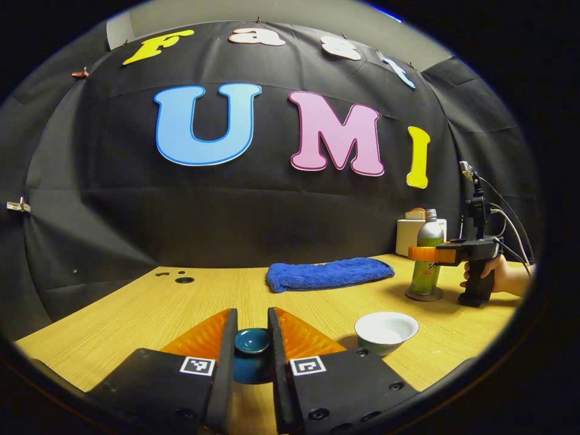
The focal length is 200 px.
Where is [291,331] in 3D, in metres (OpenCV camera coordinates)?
(0.005, 0.077, 0.099)

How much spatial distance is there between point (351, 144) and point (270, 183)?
32.5 cm

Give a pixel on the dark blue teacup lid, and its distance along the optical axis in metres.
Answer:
(252, 342), 0.095 metres

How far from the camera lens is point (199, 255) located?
0.526m

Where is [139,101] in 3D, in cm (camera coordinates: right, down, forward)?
(-44.0, -43.3, 35.9)

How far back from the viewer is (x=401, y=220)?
717mm

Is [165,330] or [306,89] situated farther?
[306,89]

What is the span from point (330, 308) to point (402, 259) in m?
0.490

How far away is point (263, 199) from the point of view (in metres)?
0.549

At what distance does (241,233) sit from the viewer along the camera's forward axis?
0.550 meters

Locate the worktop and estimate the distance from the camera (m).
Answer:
(156, 314), 0.229 m

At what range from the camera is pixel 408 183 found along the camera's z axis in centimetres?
68.8

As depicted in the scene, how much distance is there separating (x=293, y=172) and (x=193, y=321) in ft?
1.625

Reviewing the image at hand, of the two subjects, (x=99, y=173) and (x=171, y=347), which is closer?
(x=171, y=347)

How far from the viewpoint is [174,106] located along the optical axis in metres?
0.403

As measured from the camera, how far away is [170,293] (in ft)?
1.079

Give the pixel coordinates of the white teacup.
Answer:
(386, 331)

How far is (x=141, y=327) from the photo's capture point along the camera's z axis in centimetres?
17.6

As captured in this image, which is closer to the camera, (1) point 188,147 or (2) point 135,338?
(2) point 135,338

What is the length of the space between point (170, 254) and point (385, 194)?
0.780 metres
